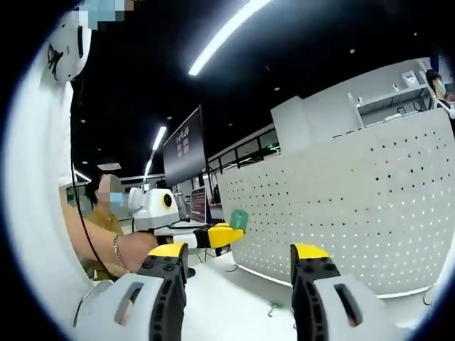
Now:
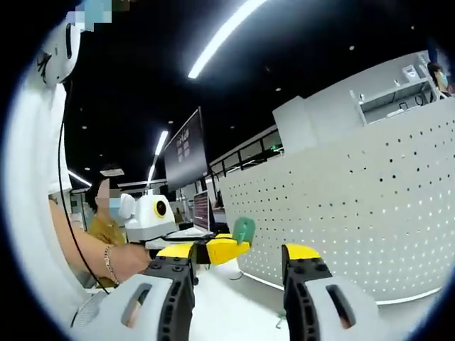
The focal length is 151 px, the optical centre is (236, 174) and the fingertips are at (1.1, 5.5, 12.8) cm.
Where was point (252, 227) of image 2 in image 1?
[246, 218]
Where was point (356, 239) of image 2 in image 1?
[352, 233]
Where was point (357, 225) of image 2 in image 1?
[353, 221]
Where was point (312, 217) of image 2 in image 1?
[306, 212]
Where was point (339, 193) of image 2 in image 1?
[335, 191]
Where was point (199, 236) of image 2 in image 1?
[200, 225]
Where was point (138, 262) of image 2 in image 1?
[146, 248]
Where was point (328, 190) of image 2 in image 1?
[325, 188]
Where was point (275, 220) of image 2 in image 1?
[269, 215]
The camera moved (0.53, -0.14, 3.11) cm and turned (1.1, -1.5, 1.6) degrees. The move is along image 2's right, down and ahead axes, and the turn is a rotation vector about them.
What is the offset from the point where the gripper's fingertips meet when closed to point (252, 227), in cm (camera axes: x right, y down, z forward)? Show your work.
Same point in image 1: (246, 218)
Lens distortion: small
With the camera's turn undone = (246, 218) rotated by (-1.1, 1.5, -1.6) degrees = (251, 221)
Parallax in y = 221 - 227 = -6 px, too small to triangulate
Estimated depth ≈ 17.3 cm
Right of the camera ≈ 1.9 cm
Down from the camera ≈ 6.3 cm
Offset = (right, down, depth) - fingertips = (1.9, 6.3, 17.3) - (1.1, 5.5, 12.8) = (0.8, 0.8, 4.5) cm
Between the fingers? no
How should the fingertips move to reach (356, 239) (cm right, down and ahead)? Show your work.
Same point in image 1: (352, 233)
Lens distortion: too large to triangulate
Estimated depth ≈ 18.9 cm
Right of the camera ≈ 21.8 cm
Down from the camera ≈ 11.7 cm
Offset = (right, down, depth) - fingertips = (21.8, 11.7, 18.9) - (1.1, 5.5, 12.8) = (20.7, 6.2, 6.1) cm
Between the fingers? no
